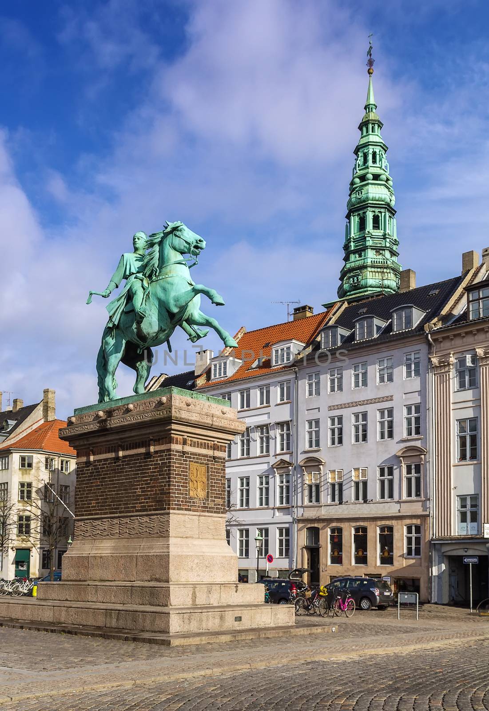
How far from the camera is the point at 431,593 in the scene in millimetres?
45938

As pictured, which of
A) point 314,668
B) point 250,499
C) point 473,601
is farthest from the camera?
point 250,499

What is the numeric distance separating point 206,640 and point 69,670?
170 inches

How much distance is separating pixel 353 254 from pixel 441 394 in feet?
109

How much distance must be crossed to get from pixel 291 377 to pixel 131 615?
3969cm

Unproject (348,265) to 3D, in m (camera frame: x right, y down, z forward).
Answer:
(9.59, -8.26, 78.88)

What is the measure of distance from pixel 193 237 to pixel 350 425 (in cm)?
3188

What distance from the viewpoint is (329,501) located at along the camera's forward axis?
5303 cm

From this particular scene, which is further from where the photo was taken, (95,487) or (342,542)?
(342,542)

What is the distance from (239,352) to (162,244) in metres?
40.6

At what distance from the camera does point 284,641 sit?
17375 millimetres

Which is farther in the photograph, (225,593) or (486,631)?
(486,631)

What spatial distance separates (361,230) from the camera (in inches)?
3118

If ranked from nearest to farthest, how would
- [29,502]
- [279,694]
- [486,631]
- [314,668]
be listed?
[279,694], [314,668], [486,631], [29,502]

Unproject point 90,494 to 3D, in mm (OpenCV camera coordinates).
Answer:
(-3904, 3537, 21812)

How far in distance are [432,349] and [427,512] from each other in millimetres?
9072

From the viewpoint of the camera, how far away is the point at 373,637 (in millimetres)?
19016

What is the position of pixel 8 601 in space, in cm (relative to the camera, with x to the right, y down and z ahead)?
(-617, 641, 2241)

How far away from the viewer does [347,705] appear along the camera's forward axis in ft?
34.7

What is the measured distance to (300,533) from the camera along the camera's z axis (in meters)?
54.3

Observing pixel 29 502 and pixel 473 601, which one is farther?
pixel 29 502

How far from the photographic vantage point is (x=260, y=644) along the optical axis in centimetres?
1681

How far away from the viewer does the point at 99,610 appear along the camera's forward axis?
1884cm
